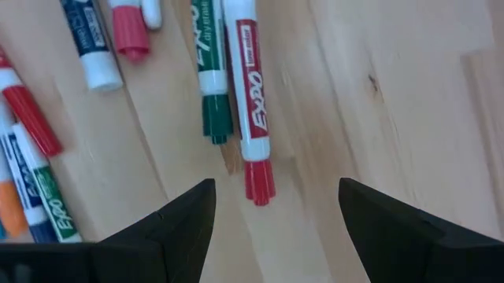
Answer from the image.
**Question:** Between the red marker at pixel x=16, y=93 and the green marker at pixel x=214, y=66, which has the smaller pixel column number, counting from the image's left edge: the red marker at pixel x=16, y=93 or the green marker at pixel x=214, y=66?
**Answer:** the red marker

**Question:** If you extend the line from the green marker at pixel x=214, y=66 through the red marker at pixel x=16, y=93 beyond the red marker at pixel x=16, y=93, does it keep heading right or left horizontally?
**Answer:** left

